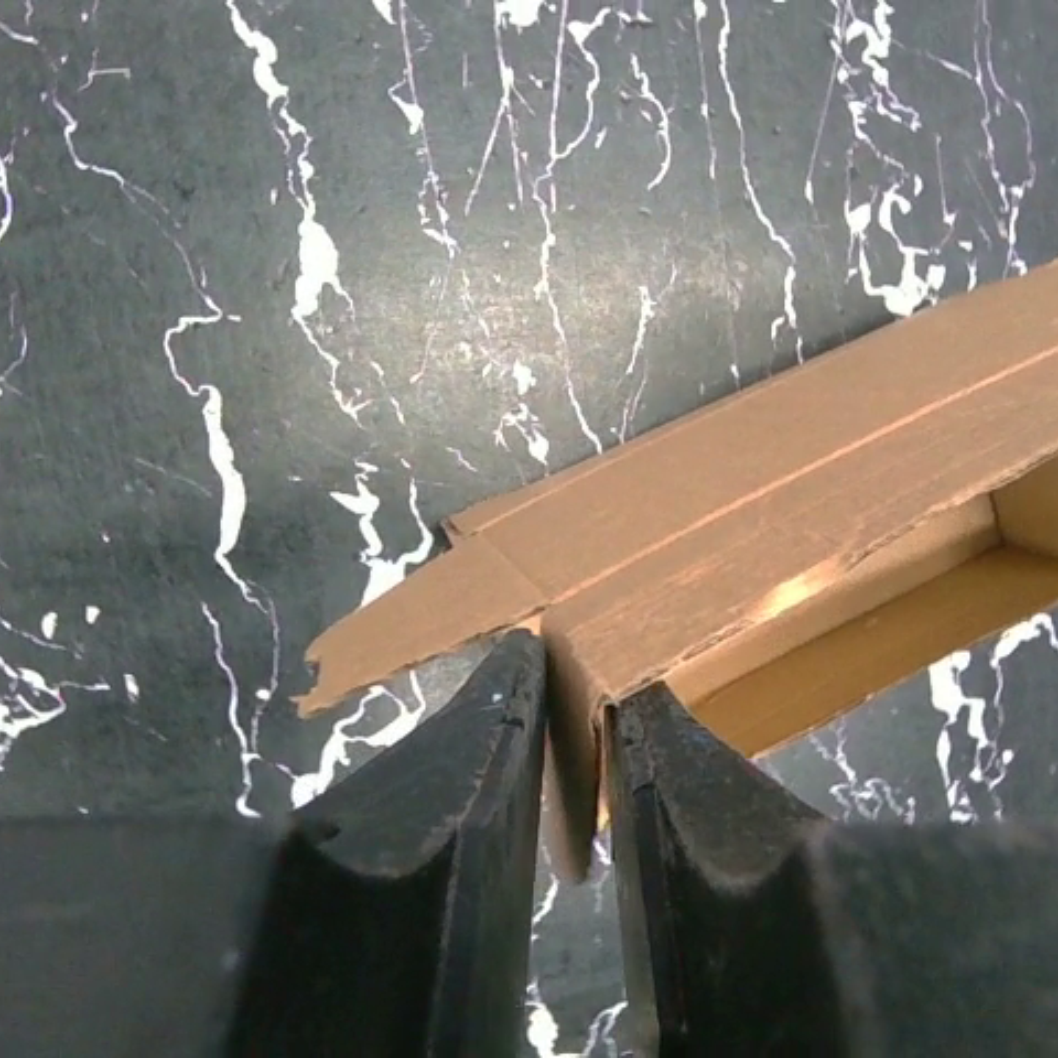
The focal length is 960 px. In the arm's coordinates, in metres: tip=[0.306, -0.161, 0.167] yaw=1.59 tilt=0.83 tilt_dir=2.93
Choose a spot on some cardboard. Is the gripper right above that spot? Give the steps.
Cardboard: pixel (854, 516)
Going straight down, the gripper lands at: (571, 651)
Gap right in the picture ≈ 0.040 m
Gap up in the picture ≈ 0.021 m
Picture right, in the arm's axes = (cos(yaw), sin(yaw)) = (cos(1.59), sin(1.59)) = (-0.019, 1.000)
Picture up, in the arm's axes = (-sin(yaw), cos(yaw)) = (-1.000, -0.019)
Move = gap right × picture right + gap up × picture up = 0.040 × (-0.019, 1.000) + 0.021 × (-1.000, -0.019) = (-0.022, 0.040) m
Goal = tip + move = (0.306, -0.161) + (-0.022, 0.040) = (0.284, -0.121) m
Distance to move = √((-0.022)² + 0.040²) = 0.046 m
Lined up (within 0.02 m)? 0.046 ≥ 0.02, so no
